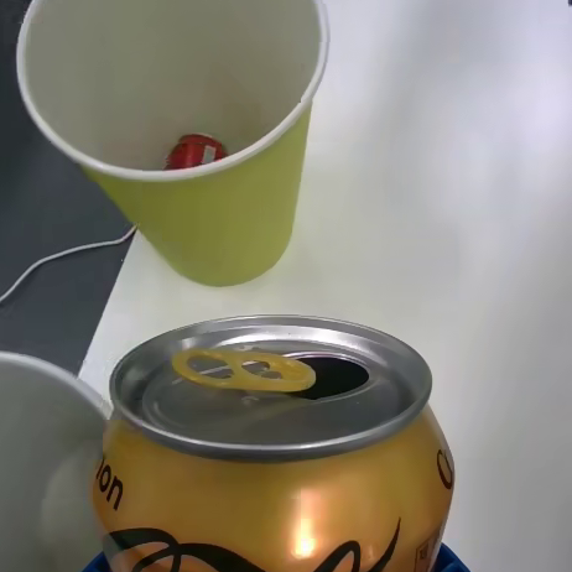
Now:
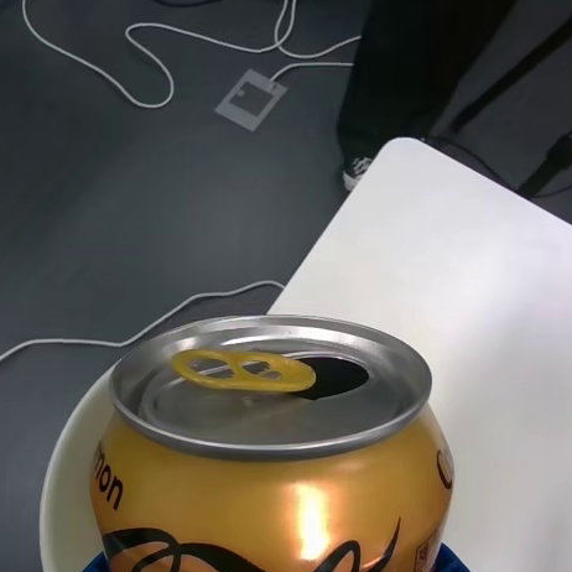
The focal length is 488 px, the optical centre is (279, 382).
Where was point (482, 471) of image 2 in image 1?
[428, 135]
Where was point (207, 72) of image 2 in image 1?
out of view
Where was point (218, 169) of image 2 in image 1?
hidden
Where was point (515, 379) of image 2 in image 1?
[445, 52]
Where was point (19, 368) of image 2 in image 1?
[38, 288]
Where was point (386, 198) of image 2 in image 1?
out of view
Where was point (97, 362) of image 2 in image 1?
[104, 263]
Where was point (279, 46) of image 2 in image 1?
out of view
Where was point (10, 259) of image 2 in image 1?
[0, 196]
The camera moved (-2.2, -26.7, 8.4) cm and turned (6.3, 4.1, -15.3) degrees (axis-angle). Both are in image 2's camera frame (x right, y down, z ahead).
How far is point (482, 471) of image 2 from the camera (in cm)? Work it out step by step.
Match in image 1: (428, 135)
Lens distortion: small
Corrected for the turn = (428, 135) rotated by (-6.3, -4.1, 15.3) degrees = (434, 243)
Parallax in y = 243 − 471 = -228 px
Pixels from centre = 243 − 382 = -139 px
Depth = (focal length × move down − pixels from centre × move ahead) ÷ parallax = (488 × (-26.7) − (-139) × 8.4) ÷ (-228) = (-13029.6 − (-1167.6)) ÷ (-228) = -11862 ÷ (-228) = 52.0 cm
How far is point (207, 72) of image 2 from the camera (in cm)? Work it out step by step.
Match in image 1: out of view, so can't triangulate
Estimated depth ≈ 164.1 cm
